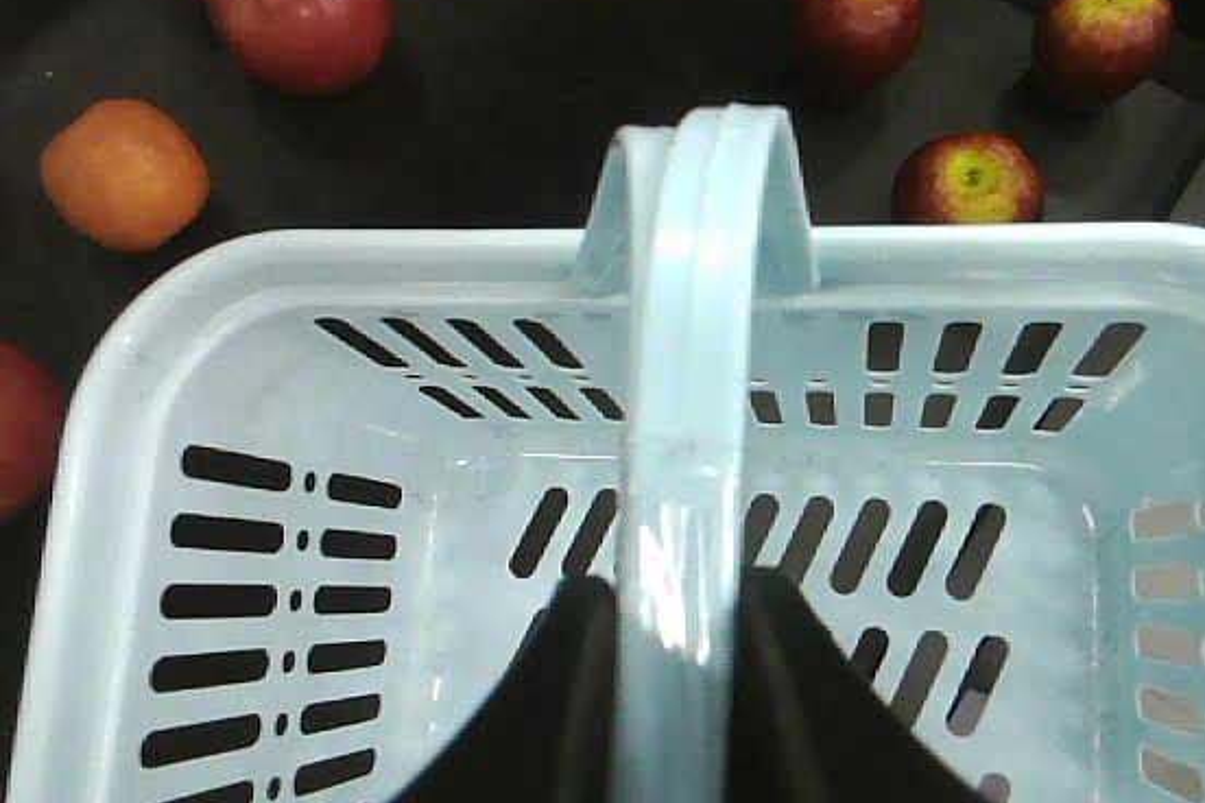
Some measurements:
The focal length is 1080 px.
**If the orange at pixel x=123, y=171 slid into the bright pink-red apple, which way would the bright pink-red apple get knocked from the camera's view, left or right? Answer in JSON.**
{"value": "right"}

**Should I advise someone starting from the orange at pixel x=123, y=171 to search to the left in the image for the bright pink-red apple? Answer in JSON.**
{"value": "no"}

**Suppose the photo fades out column by column, beginning on the right. Is the basket at pixel x=1070, y=470 gone before the middle of the picture? Answer in JSON.**
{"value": "yes"}

